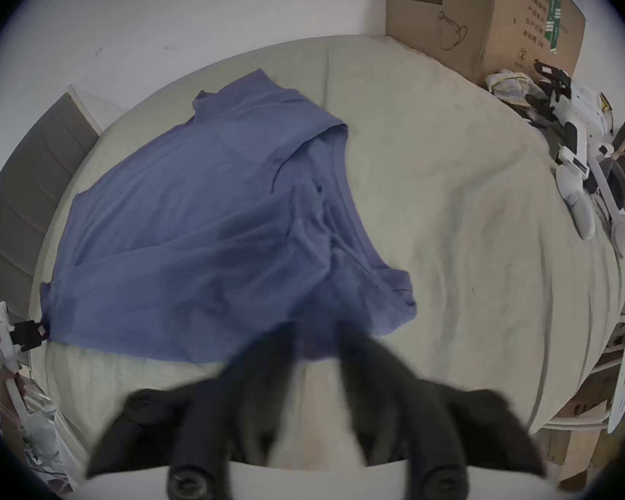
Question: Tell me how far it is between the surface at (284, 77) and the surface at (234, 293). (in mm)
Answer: 435

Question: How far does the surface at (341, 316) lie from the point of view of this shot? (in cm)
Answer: 13.7

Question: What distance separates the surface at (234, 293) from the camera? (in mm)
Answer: 150

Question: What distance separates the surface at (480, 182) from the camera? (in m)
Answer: 0.178

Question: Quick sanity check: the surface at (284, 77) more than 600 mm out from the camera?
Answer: No.

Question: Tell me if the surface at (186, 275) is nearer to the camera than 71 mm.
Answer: No.

